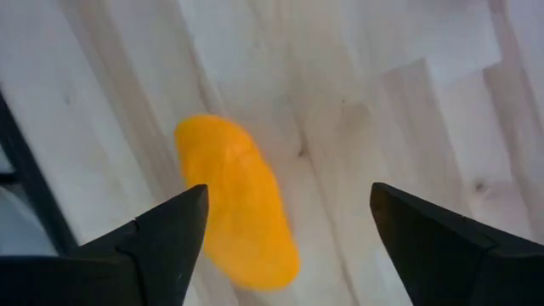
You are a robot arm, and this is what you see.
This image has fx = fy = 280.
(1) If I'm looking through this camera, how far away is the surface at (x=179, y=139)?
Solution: Around 6.1 in
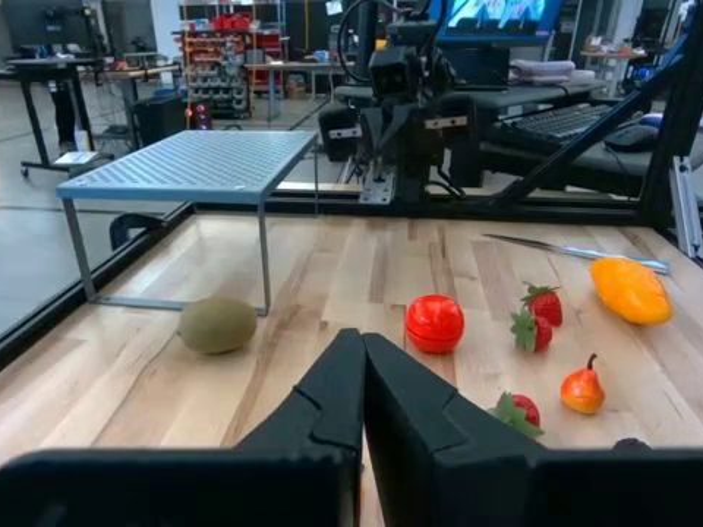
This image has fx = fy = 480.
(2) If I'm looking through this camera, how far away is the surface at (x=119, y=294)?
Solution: Around 18.4 in
